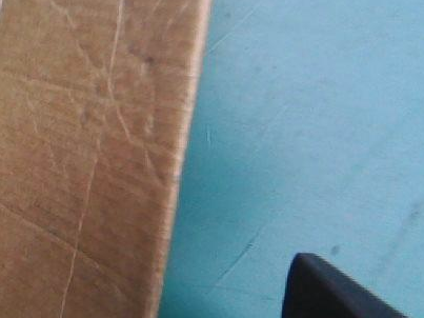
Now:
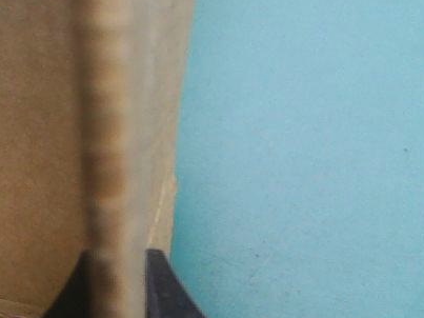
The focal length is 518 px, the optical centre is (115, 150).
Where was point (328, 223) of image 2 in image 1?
out of view
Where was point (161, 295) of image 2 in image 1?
on the gripper
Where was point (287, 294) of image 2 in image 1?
[251, 49]
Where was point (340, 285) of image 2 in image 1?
[327, 42]
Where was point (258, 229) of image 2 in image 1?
out of view
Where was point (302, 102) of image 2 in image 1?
out of view
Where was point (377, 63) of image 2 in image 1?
out of view
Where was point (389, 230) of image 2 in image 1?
out of view
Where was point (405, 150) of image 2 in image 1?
out of view
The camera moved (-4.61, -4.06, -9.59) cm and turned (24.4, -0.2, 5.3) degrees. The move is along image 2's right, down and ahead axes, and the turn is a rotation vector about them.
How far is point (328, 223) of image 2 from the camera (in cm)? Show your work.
Same point in image 1: out of view, so can't triangulate
Estimated depth ≈ 33.9 cm
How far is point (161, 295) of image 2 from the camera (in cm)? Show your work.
Same point in image 1: it moves with the camera, so can't triangulate
Estimated depth ≈ 9.5 cm
